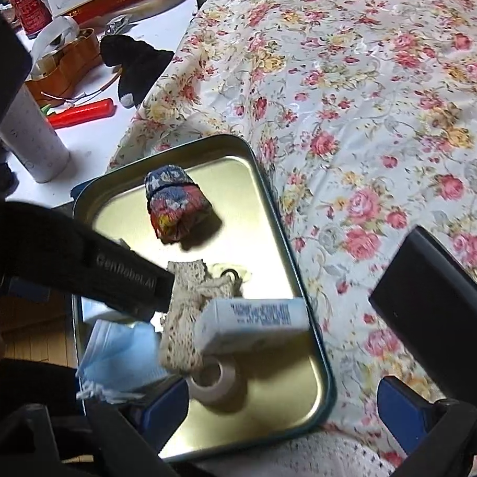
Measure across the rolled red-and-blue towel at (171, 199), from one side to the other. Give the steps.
Physical size ≈ 5.2 cm
Edges: (150, 219), (193, 181)
Size in the image = √((193 - 150)² + (219 - 181)²) = 57 px
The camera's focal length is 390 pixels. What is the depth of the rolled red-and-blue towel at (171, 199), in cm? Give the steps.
Distance = focal length × physical size / size in the image = 390 × 5.2 / 57 = 35.6 cm
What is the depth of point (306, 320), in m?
0.28
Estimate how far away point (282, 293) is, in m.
0.33
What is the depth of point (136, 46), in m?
0.49
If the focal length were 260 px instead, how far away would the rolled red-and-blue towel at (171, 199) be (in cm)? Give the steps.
Distance = focal length × physical size / size in the image = 260 × 5.2 / 57 = 23.7 cm
